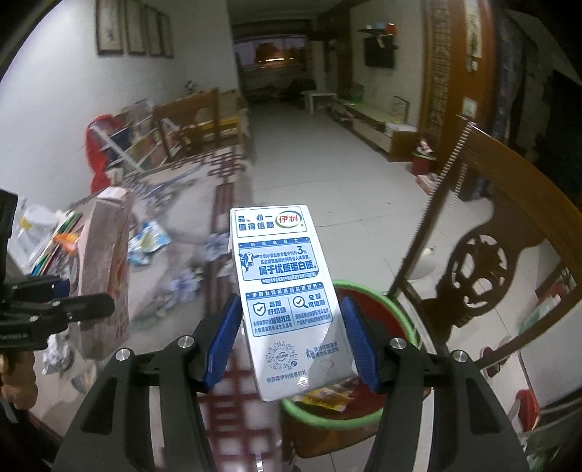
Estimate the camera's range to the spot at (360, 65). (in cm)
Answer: About 257 centimeters.
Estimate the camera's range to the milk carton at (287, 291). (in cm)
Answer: About 11 centimeters.
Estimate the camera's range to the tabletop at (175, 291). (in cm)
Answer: About 31 centimeters.
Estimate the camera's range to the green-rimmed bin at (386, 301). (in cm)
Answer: About 35 centimeters.
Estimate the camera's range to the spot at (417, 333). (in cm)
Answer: About 54 centimeters.
